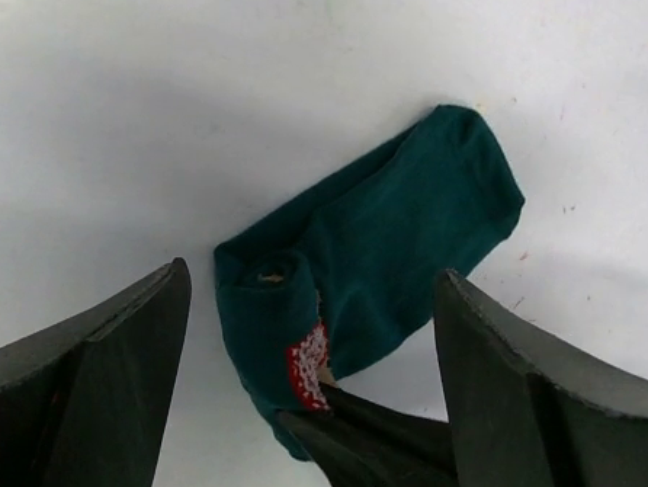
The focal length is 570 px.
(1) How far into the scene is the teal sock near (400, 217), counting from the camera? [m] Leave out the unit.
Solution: 0.254
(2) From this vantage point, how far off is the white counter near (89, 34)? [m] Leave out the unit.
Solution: 0.176
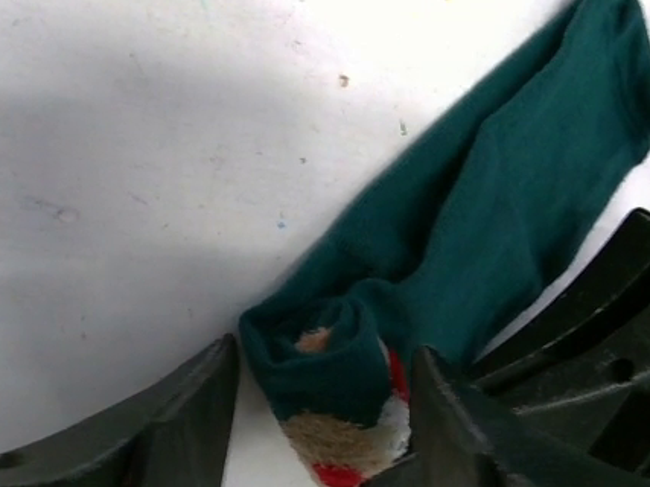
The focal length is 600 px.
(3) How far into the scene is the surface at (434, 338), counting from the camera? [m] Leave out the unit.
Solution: 0.181
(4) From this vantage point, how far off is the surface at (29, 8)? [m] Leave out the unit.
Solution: 0.109
